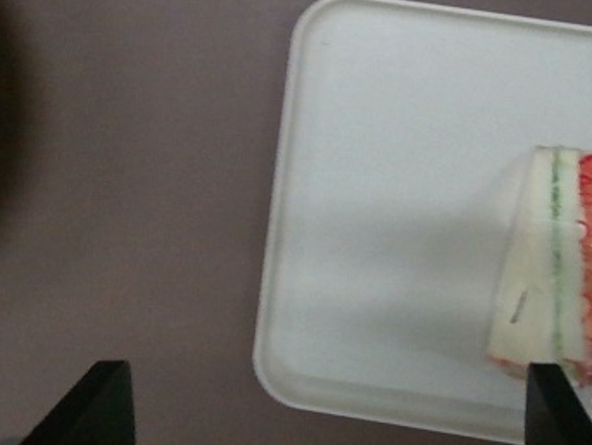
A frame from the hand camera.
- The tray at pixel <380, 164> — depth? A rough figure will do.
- 418 mm
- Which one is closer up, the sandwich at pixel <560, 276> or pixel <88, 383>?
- pixel <88, 383>
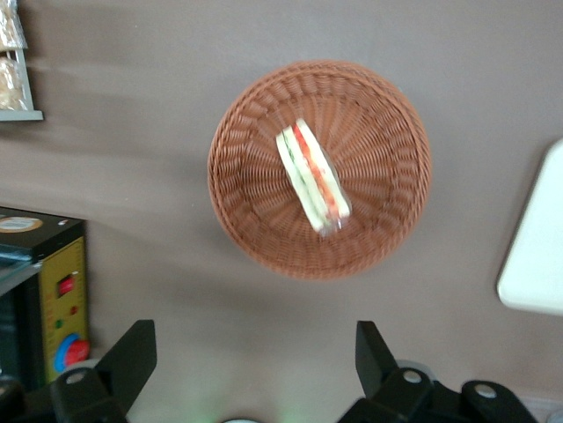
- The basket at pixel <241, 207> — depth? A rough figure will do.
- 503 mm
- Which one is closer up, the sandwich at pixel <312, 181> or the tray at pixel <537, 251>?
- the sandwich
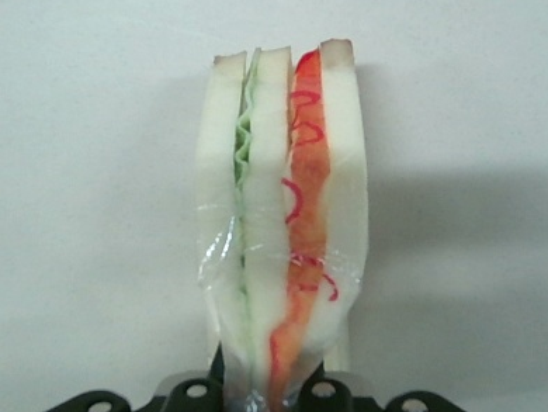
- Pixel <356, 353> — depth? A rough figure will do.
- 237 mm
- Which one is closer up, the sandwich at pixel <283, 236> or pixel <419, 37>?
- the sandwich at pixel <283, 236>
